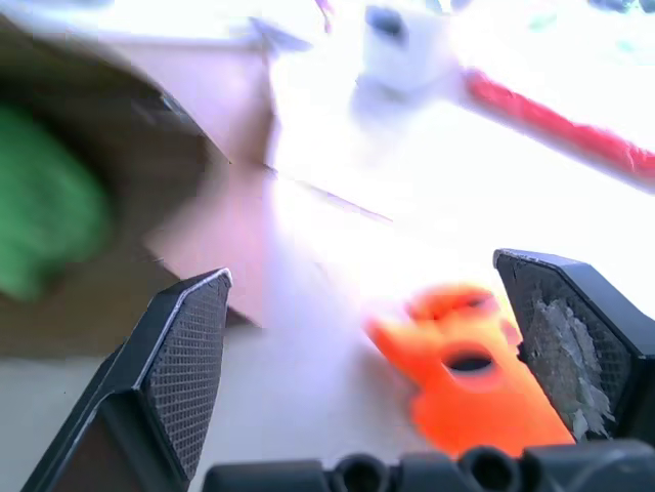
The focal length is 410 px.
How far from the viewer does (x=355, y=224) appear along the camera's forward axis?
243 millimetres

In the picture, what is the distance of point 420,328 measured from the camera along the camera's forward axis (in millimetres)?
171

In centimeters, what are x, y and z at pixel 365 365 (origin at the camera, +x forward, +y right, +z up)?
(18.4, 2.0, -5.5)

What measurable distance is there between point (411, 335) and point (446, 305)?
1.15 inches

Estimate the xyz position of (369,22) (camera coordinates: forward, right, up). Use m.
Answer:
(0.319, 0.038, 0.177)

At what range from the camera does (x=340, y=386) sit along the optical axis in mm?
177

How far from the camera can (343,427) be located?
0.545 ft

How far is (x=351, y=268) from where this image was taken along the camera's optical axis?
0.221 meters

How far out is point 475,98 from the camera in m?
0.352

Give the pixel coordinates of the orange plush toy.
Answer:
(465,363)

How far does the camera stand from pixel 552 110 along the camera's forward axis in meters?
0.316

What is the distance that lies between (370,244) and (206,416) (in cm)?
16.6

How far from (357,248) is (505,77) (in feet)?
0.726

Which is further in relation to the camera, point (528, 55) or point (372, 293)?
point (528, 55)

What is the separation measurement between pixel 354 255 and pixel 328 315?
1.67 inches

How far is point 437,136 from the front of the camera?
0.312m

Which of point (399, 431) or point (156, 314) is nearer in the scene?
point (156, 314)

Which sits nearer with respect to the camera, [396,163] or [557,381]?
[557,381]
